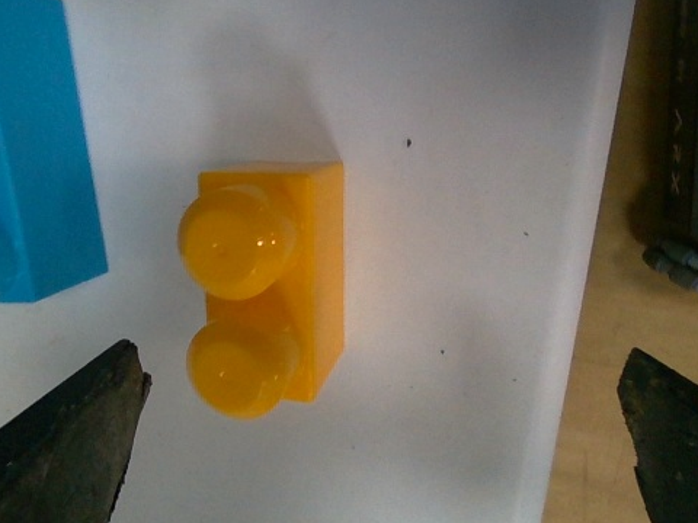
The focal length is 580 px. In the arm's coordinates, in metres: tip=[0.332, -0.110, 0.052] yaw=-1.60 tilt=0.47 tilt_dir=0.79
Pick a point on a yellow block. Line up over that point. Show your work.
Yellow block: at (269, 282)
Where the gripper would land: (441, 269)
Offset right in the image ≈ -0.031 m
Offset up in the image ≈ 0.005 m (measured in the arm's xy plane; from this camera angle, the point appears below the landing spot)
Image right, in the arm's axes = (cos(yaw), sin(yaw)) = (cos(-1.60), sin(-1.60)) = (-0.029, -1.000)
Image up, in the arm's axes = (-sin(yaw), cos(yaw)) = (1.000, -0.029)
Move = offset right × image right + offset up × image up = -0.031 × (-0.029, -1.000) + 0.005 × (1.000, -0.029) = (0.006, 0.031) m
Goal = tip + move = (0.332, -0.110) + (0.006, 0.031) = (0.338, -0.079) m
Length of the move = √(0.006² + 0.031²) = 0.032 m
Lined up before the move (within 0.02 m)? 0.032 ≥ 0.02, so no
